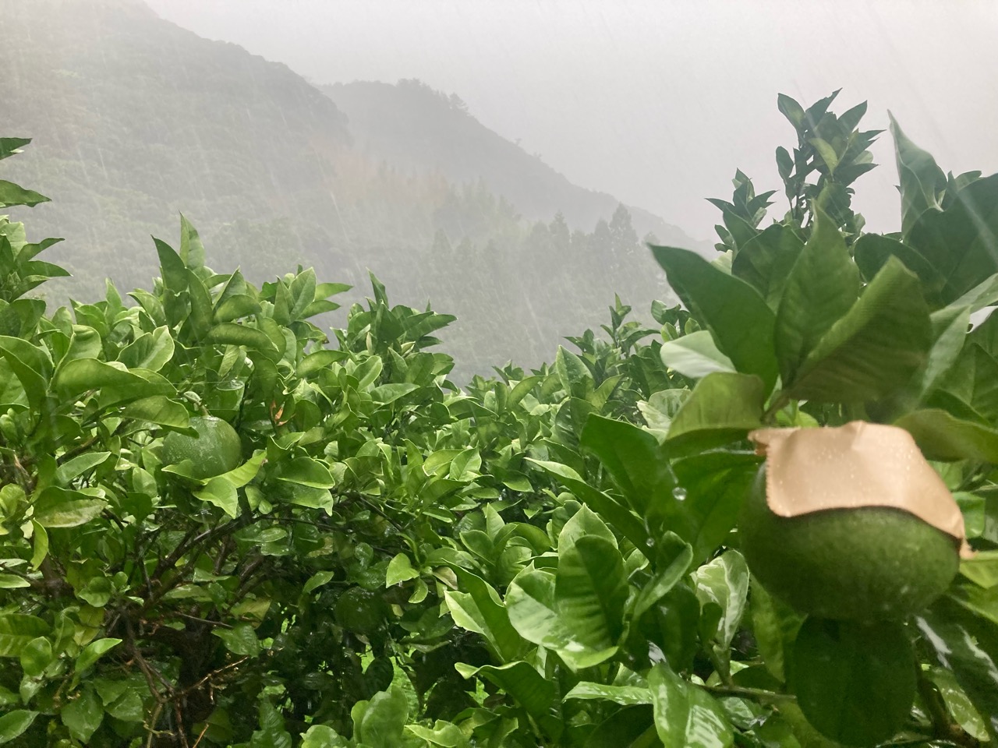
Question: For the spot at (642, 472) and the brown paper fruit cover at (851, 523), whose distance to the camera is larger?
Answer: Looks like the spot at (642, 472).

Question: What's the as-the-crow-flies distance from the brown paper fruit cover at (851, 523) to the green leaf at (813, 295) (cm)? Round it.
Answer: About 10 centimetres apart.

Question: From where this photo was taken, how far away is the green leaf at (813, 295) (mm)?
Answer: I'd say 327 millimetres.

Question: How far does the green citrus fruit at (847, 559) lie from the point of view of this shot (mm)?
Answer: 302 millimetres.

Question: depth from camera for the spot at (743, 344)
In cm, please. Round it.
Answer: 35 centimetres from the camera.

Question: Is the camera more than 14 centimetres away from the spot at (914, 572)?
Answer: Yes.

